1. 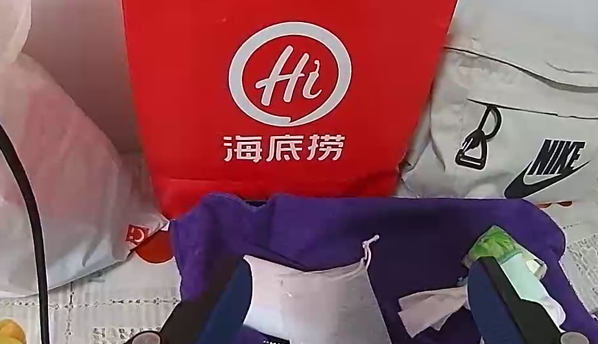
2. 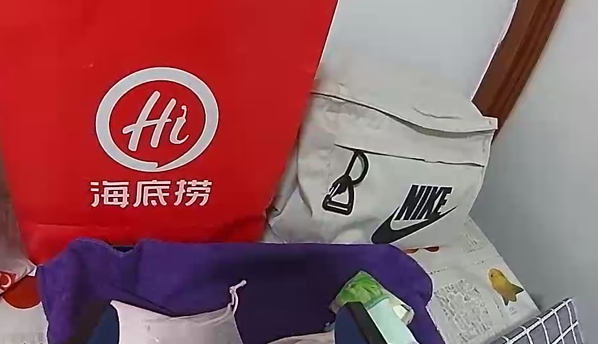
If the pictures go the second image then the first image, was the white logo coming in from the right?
No
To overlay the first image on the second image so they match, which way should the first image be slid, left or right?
Left
